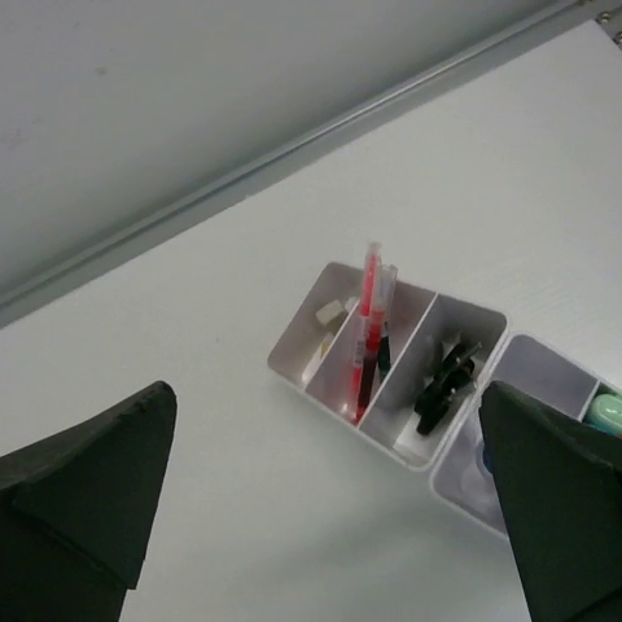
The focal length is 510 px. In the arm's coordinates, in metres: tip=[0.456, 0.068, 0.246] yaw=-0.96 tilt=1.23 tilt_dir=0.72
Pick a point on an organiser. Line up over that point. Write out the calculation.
Organiser: pixel (426, 320)
Spot straight below the gripper: (436, 464)
Offset right in the picture ~ 0.015 m
Offset up in the picture ~ 0.072 m
Picture right, in the arm's axes = (cos(yaw), sin(yaw)) = (cos(-0.96), sin(-0.96)) = (0.574, -0.819)
Picture up, in the arm's axes = (-sin(yaw), cos(yaw)) = (0.819, 0.574)
Move = offset right * picture right + offset up * picture up = 0.015 * (0.574, -0.819) + 0.072 * (0.819, 0.574) = (0.068, 0.029) m
New position = tip + move = (0.456, 0.068) + (0.068, 0.029) = (0.524, 0.097) m
Distance to move = sqrt(0.068**2 + 0.029**2) = 0.074 m
Lined up to begin with (within 0.02 m)? 0.074 >= 0.02, so no
